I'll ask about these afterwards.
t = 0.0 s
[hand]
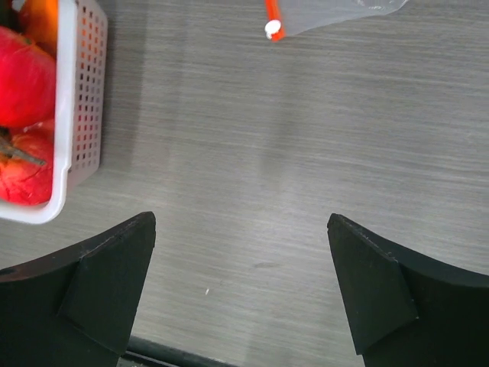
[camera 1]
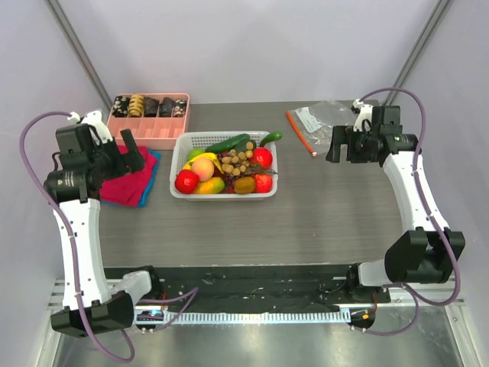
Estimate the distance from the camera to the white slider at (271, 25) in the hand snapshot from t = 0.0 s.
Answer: Approximately 29.2 centimetres
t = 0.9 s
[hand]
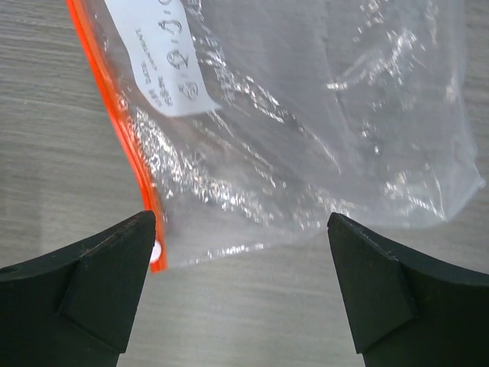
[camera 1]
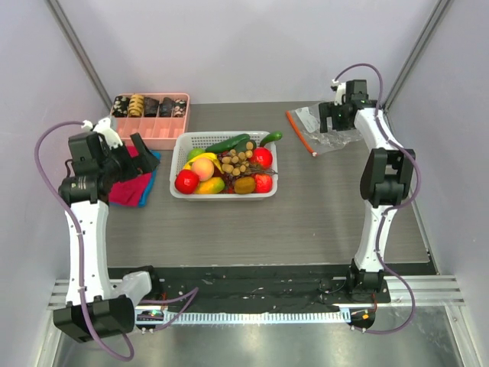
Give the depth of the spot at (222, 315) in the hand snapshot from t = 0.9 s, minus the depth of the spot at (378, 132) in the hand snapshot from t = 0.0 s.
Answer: -5.0 centimetres
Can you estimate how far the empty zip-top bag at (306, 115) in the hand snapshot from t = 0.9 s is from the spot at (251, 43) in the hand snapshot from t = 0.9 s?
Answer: Approximately 6.4 centimetres
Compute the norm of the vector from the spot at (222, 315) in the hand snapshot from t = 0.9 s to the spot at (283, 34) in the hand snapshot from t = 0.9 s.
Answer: Approximately 23.0 centimetres
